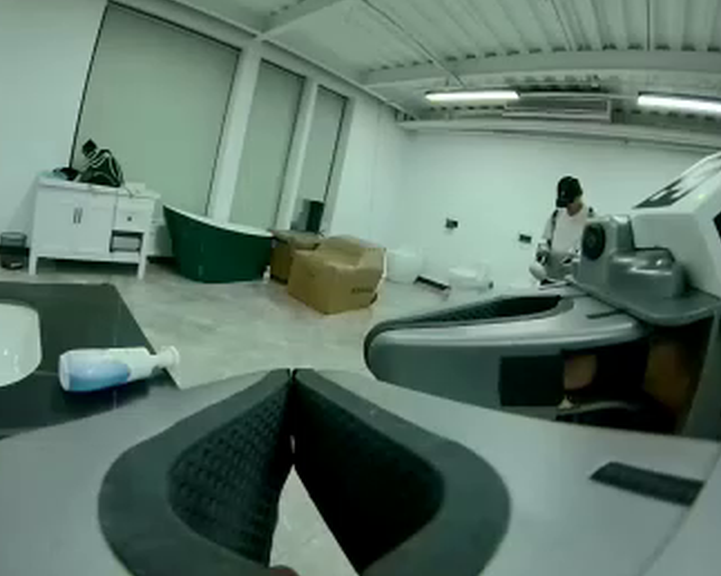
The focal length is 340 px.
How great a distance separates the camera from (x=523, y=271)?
16.298 ft

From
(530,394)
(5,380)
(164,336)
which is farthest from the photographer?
(164,336)

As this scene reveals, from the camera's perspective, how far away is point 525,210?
4.858m

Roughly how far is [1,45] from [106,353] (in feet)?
11.514

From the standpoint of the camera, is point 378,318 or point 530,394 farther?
point 378,318

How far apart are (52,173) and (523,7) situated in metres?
4.412

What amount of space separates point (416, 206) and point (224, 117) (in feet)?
11.649

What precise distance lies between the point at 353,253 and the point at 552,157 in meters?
3.359

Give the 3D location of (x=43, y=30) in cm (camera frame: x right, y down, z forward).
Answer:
(-278.1, -219.4, 158.2)

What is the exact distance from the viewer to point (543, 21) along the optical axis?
244.9 cm

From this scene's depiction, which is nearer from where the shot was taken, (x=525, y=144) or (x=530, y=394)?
(x=530, y=394)

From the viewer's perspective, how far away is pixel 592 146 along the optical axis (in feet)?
13.777

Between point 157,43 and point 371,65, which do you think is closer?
point 157,43

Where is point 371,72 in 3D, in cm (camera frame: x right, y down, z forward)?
(27.3, -310.3, 431.3)

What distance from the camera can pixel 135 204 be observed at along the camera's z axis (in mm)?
2507

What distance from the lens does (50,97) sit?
6.263ft

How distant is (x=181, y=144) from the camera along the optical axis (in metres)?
3.167

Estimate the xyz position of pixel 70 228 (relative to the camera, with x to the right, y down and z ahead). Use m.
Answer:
(-2.403, -0.386, 2.154)

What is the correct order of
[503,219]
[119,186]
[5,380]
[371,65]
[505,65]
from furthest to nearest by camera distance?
[503,219] → [371,65] → [505,65] → [119,186] → [5,380]

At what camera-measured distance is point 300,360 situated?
7.764 ft

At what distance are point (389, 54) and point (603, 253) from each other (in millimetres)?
4621

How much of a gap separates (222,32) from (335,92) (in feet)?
6.534

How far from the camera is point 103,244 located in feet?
7.995
